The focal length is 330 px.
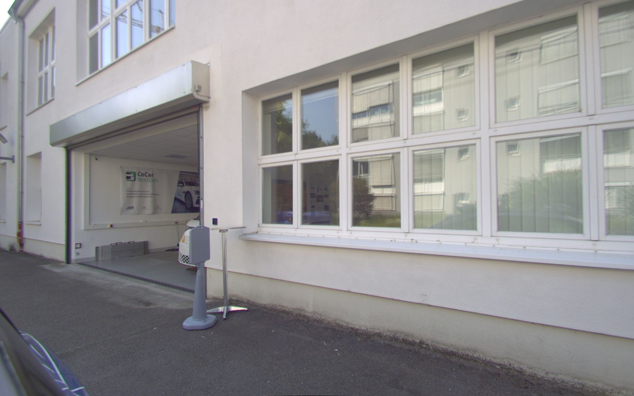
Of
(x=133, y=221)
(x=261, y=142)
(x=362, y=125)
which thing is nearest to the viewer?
(x=261, y=142)

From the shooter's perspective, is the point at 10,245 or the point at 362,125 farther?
the point at 10,245

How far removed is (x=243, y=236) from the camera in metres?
4.86

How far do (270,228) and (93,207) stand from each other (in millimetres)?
7438

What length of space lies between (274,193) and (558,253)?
12.4 feet

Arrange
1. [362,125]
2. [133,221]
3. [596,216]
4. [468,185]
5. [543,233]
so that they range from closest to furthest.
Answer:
[596,216] < [543,233] < [468,185] < [362,125] < [133,221]

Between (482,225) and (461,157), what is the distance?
29.6 inches

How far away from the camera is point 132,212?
34.6ft

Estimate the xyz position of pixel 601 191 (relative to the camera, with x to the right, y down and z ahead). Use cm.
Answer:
(238, -4, 271)

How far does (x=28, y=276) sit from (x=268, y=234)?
675 cm

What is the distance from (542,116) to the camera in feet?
9.67

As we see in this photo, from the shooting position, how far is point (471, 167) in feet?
11.8

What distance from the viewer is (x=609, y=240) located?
2653mm

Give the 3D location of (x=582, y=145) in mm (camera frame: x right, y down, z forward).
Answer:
(2501, -461, 3044)

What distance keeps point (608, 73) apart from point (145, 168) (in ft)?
37.5

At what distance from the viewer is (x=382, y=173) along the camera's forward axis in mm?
9302

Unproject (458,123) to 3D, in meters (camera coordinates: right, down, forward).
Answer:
(1.62, -0.79, 3.64)

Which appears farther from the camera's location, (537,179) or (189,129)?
(189,129)

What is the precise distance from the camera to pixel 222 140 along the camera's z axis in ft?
16.7

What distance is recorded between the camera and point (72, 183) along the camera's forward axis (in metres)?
9.27

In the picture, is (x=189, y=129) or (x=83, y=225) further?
(x=83, y=225)

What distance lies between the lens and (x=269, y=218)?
536 centimetres

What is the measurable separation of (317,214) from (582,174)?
537 centimetres
